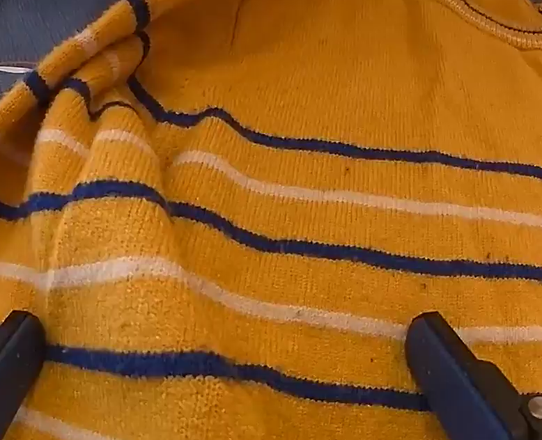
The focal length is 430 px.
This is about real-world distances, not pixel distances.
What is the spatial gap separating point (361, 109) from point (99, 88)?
92mm

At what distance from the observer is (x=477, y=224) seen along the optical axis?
0.128m

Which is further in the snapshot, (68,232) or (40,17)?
(40,17)

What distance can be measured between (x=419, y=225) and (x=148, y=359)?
0.290ft

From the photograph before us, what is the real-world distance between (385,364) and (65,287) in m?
0.084

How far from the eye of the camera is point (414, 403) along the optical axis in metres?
0.101

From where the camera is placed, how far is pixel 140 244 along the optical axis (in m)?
0.095

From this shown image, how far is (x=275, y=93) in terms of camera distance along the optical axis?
0.153 metres

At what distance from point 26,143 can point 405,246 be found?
4.89 inches

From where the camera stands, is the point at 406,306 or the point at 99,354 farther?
the point at 406,306

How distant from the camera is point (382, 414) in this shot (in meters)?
0.099

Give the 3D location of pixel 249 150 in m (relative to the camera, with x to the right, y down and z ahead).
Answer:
(-0.007, -0.023, 0.140)

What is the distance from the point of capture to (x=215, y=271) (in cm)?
11.5

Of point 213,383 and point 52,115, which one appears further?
point 52,115

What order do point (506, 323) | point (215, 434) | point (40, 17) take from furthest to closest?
point (40, 17) > point (506, 323) > point (215, 434)

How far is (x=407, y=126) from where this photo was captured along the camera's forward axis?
0.490 ft

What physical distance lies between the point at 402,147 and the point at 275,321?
7.6 centimetres

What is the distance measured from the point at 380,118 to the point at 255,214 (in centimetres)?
6.1

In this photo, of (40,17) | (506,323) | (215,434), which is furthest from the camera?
(40,17)

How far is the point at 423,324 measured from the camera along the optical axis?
0.101 metres

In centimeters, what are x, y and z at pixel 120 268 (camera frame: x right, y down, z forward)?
(-3.3, 1.1, 9.1)

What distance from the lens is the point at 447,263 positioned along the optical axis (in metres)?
0.122

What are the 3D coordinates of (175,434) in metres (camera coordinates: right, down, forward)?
(-0.018, 0.044, 0.078)
